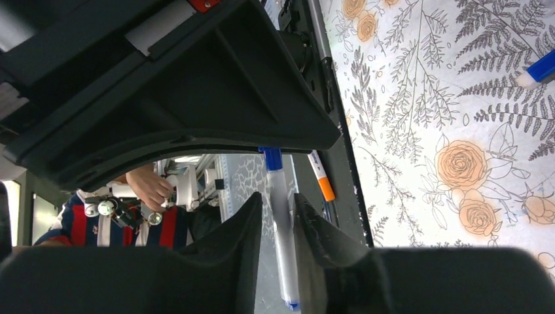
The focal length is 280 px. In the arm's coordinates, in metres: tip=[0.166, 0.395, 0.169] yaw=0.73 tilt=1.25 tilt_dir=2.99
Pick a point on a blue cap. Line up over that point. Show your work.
Blue cap: at (272, 152)
Spot straight below the gripper: (458, 177)
Offset right in the picture: about 0.009 m, ignoring height (the point only appears left of the landing spot because of the viewpoint)
Offset up in the picture: about 0.023 m
Picture right, in the arm's axes = (cos(yaw), sin(yaw)) = (cos(0.73), sin(0.73)) = (0.745, 0.667)
Picture up, in the arm's axes = (-sin(yaw), cos(yaw)) = (-0.667, 0.745)
Move = offset right * picture right + offset up * picture up = 0.009 * (0.745, 0.667) + 0.023 * (-0.667, 0.745) = (-0.009, 0.023) m
Goal = tip + move = (0.166, 0.395) + (-0.009, 0.023) = (0.157, 0.418) m
Length of the move = sqrt((-0.009)^2 + 0.023^2) = 0.025 m
Already lined up (within 0.02 m)? 0.025 >= 0.02, so no
